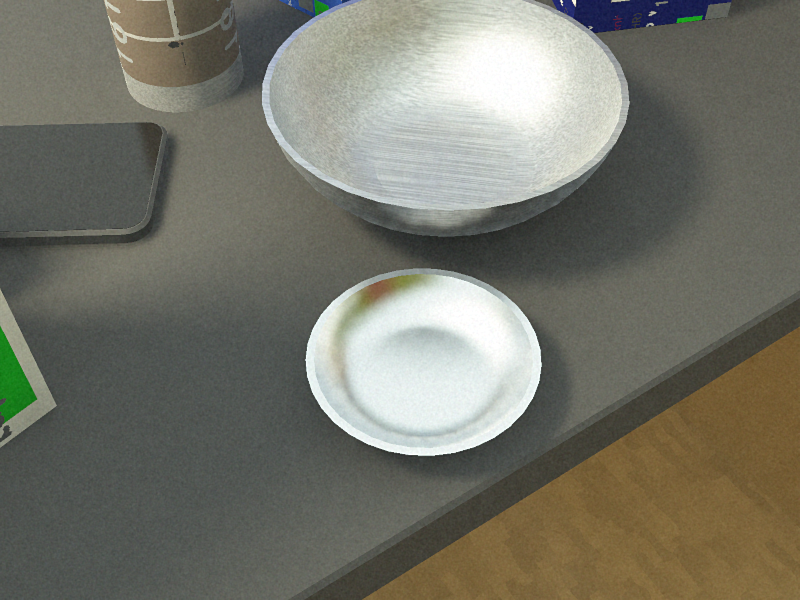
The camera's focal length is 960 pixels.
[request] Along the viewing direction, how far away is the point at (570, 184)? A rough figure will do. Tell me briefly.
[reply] 366 mm or so.
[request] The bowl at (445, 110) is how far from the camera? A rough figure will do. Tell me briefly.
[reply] 460 mm.
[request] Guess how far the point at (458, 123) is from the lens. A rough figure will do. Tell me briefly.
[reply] Estimated at 455 mm.
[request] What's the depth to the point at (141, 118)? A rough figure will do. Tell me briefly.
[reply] 466 mm from the camera.
